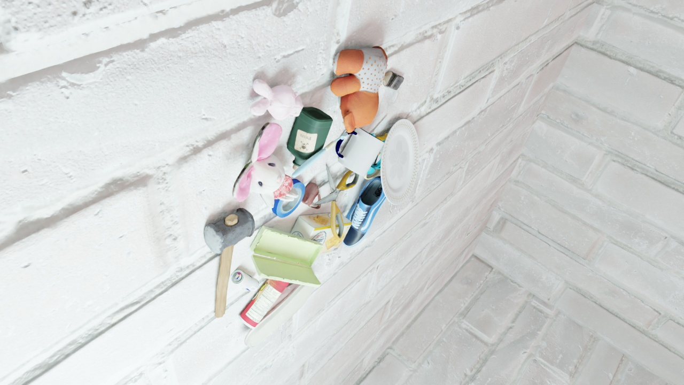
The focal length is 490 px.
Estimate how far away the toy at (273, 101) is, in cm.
87.0
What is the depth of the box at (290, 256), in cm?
115.9
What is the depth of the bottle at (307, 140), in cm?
100.6
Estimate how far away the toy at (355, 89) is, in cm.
104.0
